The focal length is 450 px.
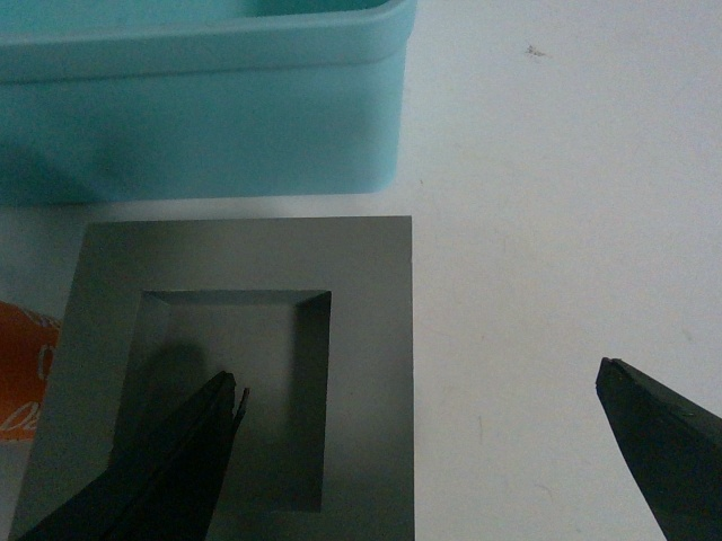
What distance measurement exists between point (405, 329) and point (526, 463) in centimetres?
10.3

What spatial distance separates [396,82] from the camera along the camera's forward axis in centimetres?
14.5

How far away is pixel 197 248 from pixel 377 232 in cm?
5.1

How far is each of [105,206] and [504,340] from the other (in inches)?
8.22

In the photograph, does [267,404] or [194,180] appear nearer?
[267,404]

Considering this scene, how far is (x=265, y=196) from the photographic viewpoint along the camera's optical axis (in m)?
0.227

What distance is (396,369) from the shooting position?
0.109 m

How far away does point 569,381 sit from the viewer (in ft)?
0.605

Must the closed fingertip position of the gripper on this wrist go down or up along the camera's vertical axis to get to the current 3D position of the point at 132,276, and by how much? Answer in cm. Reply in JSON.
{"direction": "up", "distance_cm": 2.2}

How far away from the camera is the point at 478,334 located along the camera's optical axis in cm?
19.5

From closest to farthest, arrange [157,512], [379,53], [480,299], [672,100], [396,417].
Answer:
[157,512]
[396,417]
[379,53]
[480,299]
[672,100]

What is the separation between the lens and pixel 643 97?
22.6 centimetres

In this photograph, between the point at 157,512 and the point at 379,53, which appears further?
the point at 379,53

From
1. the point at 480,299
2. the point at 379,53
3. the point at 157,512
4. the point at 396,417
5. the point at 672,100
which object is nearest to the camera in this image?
the point at 157,512

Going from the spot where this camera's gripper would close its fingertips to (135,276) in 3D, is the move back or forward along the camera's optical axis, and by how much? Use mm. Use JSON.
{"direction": "forward", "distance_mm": 24}

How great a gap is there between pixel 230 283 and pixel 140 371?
0.110 ft

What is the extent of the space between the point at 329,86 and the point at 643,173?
16.1 cm

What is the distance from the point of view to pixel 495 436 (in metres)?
0.180

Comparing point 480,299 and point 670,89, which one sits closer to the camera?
point 480,299

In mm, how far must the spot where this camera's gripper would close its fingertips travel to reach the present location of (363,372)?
12

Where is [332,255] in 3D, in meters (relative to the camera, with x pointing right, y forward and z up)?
(-0.008, 0.121, 0.006)

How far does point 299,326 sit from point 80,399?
58 millimetres

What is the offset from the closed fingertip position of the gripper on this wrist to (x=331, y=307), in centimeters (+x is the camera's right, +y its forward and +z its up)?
(-1.6, 2.0, 1.4)

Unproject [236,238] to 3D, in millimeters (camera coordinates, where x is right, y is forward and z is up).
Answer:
(-35, 126, 11)

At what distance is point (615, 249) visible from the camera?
0.201 meters

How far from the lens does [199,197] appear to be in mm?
227

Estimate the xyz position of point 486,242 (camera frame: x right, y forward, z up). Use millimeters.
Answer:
(58, 208, 15)
